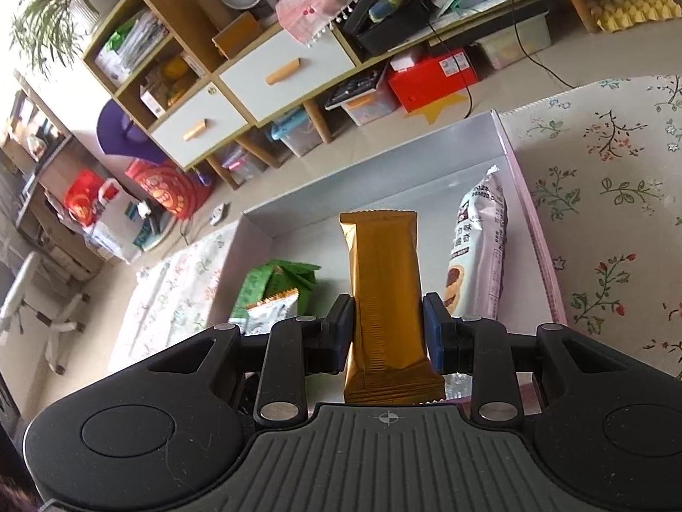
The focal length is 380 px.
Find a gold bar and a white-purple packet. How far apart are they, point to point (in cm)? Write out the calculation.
Gold bar: at (387, 293), depth ~ 12.3 cm
White-purple packet: at (477, 247), depth ~ 20.6 cm
Offset across the image ~ 5.0 cm
Depth offset = 20.6 - 12.3 = 8.3 cm
Distance = sqrt(offset across the image**2 + depth offset**2) = sqrt(5.0**2 + 8.3**2) = 9.7 cm
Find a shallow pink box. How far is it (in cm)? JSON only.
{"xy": [540, 237], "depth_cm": 17.8}
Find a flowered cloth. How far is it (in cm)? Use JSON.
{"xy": [665, 217], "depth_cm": 18.4}
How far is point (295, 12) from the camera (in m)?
0.836
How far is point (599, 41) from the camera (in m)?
0.814
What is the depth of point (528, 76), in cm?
87.4
